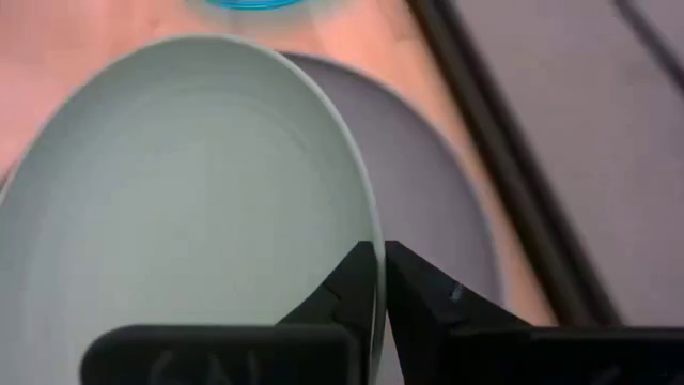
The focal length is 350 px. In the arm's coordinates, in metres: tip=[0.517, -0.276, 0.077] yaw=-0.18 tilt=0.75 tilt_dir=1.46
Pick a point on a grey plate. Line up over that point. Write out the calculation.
Grey plate: pixel (429, 208)
Spot straight below the gripper: (372, 284)
Error right in the picture ~ 0.029 m
Error up in the picture ~ 0.036 m
Picture right, in the arm's axes = (cos(yaw), sin(yaw)) = (cos(-0.18), sin(-0.18)) = (0.984, -0.179)
Picture up, in the arm's axes = (-sin(yaw), cos(yaw)) = (0.179, 0.984)
Move = error right * picture right + error up * picture up = 0.029 * (0.984, -0.179) + 0.036 * (0.179, 0.984) = (0.035, 0.030) m
New position = tip + move = (0.517, -0.276) + (0.035, 0.030) = (0.552, -0.246) m
Distance to move = sqrt(0.035**2 + 0.030**2) = 0.046 m
Lined up before the move (within 0.02 m)? 0.046 >= 0.02, so no
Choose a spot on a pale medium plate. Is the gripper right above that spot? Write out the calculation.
Pale medium plate: pixel (188, 206)
Spot straight below the gripper: (372, 284)
Error right in the picture ~ -0.071 m
Error up in the picture ~ 0.022 m
Picture right, in the arm's axes = (cos(yaw), sin(yaw)) = (cos(-0.18), sin(-0.18)) = (0.984, -0.179)
Picture up, in the arm's axes = (-sin(yaw), cos(yaw)) = (0.179, 0.984)
Move = error right * picture right + error up * picture up = -0.071 * (0.984, -0.179) + 0.022 * (0.179, 0.984) = (-0.066, 0.034) m
New position = tip + move = (0.517, -0.276) + (-0.066, 0.034) = (0.451, -0.242) m
Distance to move = sqrt((-0.066)**2 + 0.034**2) = 0.074 m
Lined up (within 0.02 m)? 0.074 >= 0.02, so no
